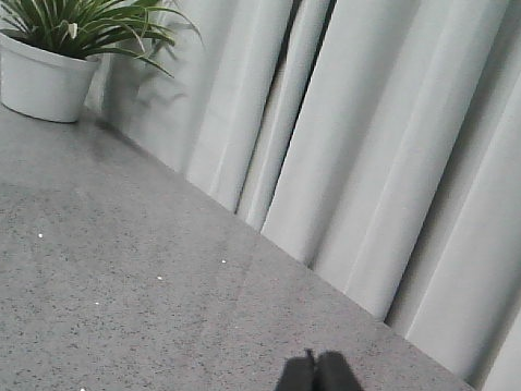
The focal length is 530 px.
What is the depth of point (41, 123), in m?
1.002
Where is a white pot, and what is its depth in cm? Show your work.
Location: (46, 84)
Edge pixels: (27, 115), (48, 52)
Apparent span = sqrt((48 - 27)^2 + (115 - 52)^2) = 66 px
Real span: about 12.7 cm
Depth = focal length * real span / apparent span = 530 * 12.7 / 66 = 102.0 cm
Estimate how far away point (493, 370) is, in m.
0.651
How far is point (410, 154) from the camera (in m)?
0.684
